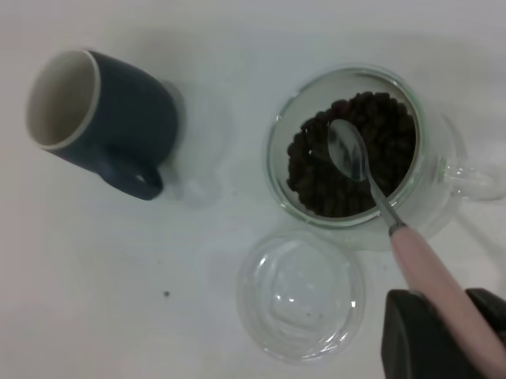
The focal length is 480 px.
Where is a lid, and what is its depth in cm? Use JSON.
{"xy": [301, 292], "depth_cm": 32.9}
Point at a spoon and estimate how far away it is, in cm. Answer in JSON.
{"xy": [459, 304], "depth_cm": 12.0}
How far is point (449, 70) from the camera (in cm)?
31.0
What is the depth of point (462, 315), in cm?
11.9
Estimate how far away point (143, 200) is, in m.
0.416
